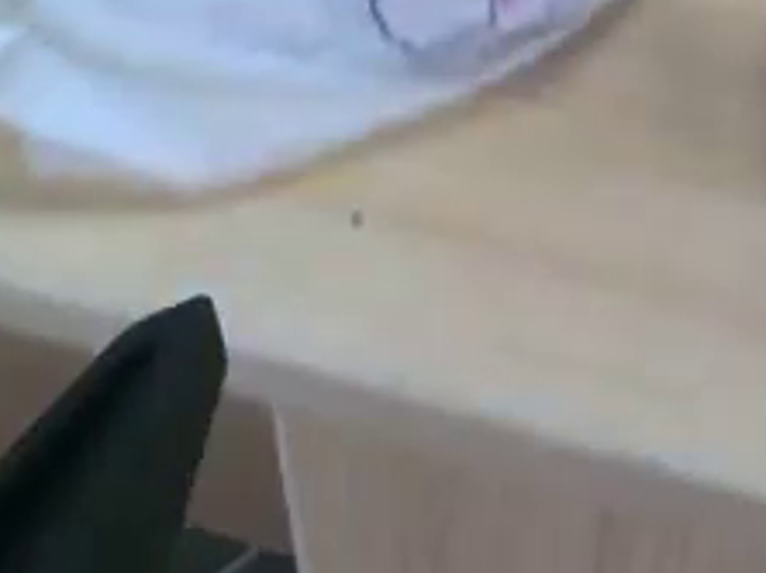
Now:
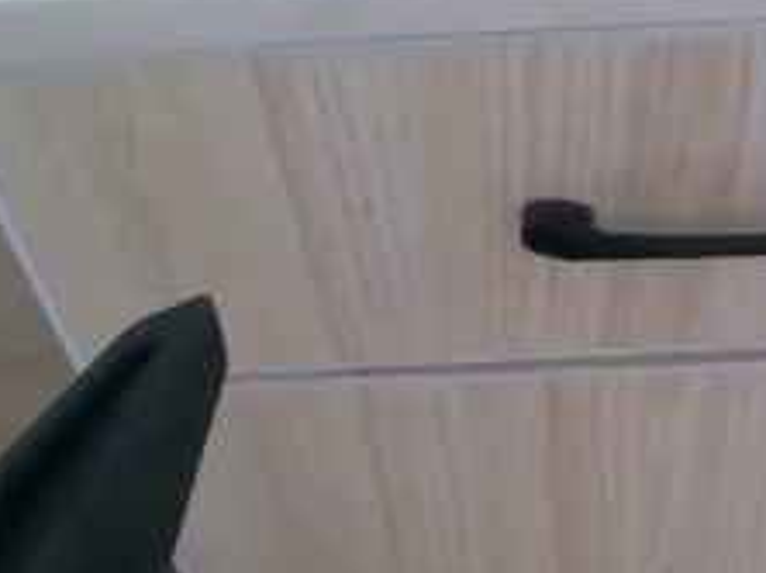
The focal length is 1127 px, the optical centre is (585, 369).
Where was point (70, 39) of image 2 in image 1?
[434, 414]
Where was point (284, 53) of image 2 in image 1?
[639, 486]
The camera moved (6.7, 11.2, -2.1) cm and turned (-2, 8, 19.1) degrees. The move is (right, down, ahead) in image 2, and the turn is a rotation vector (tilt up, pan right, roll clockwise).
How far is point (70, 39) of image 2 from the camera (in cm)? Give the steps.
Match in image 1: (434, 414)
Lens distortion: small
With the camera's turn undone = (434, 414) rotated by (2, -8, -19.1) degrees = (290, 451)
Disparity in y = 451 − 39 = 412 px
Pixels from centre = 451 − 369 = 82 px
Depth = (focal length × move down − pixels from centre × move ahead) / disparity = (1127 × 11.2 − 82 × (-2.1)) / 412 = (12622.4 − (-172.2)) / 412 = 12794.6 / 412 = 31.1 cm
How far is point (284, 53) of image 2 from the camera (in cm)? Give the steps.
Match in image 1: (639, 486)
Lens distortion: small
With the camera's turn undone = (639, 486) rotated by (2, -8, -19.1) degrees = (513, 449)
Disparity in y = 449 − 53 = 396 px
Pixels from centre = 449 − 369 = 80 px
Depth = (focal length × move down − pixels from centre × move ahead) / disparity = (1127 × 11.2 − 80 × (-2.1)) / 396 = (12622.4 − (-168)) / 396 = 12790.4 / 396 = 32.3 cm
